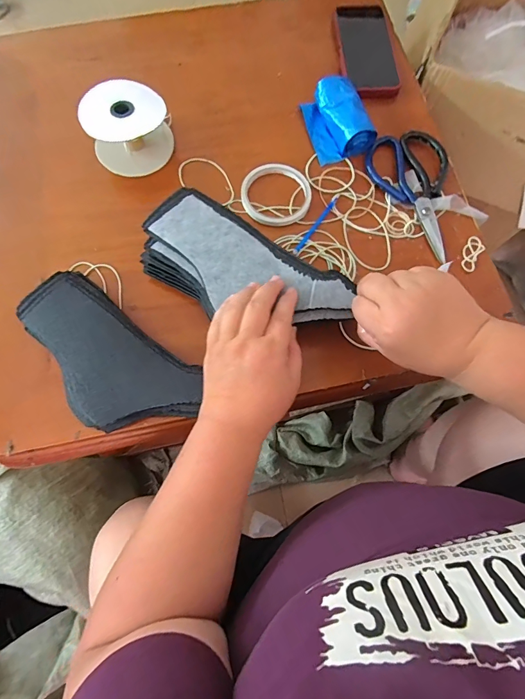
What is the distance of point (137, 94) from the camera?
1.490 ft

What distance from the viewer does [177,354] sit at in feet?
1.289

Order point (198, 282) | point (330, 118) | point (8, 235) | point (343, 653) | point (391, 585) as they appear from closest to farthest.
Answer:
1. point (343, 653)
2. point (391, 585)
3. point (198, 282)
4. point (8, 235)
5. point (330, 118)

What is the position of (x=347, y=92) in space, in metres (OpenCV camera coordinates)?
(0.112, -0.340, 0.480)

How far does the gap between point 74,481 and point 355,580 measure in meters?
0.520

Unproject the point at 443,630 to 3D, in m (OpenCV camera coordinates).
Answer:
(0.090, 0.141, 0.182)

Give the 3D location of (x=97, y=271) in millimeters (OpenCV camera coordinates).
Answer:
(-196, -93, 433)

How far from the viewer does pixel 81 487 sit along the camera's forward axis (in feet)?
1.931

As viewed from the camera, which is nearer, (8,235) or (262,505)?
(8,235)

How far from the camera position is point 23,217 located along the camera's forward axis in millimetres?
445

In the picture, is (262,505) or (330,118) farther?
(262,505)

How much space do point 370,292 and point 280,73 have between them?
16.38 inches

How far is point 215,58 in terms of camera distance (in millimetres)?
530

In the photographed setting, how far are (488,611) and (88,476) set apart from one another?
590 mm

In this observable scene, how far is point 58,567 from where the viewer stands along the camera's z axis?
1.689 ft

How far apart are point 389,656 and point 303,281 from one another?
11.50 inches

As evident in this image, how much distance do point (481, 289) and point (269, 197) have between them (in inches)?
11.39

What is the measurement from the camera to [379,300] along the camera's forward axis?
0.308 meters

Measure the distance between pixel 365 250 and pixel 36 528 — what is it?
23.67 inches

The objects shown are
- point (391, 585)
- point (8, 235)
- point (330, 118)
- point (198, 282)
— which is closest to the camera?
point (391, 585)

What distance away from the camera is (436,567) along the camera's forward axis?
21.8 cm

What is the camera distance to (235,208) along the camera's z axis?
0.471 metres

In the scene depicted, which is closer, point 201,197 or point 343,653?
point 343,653
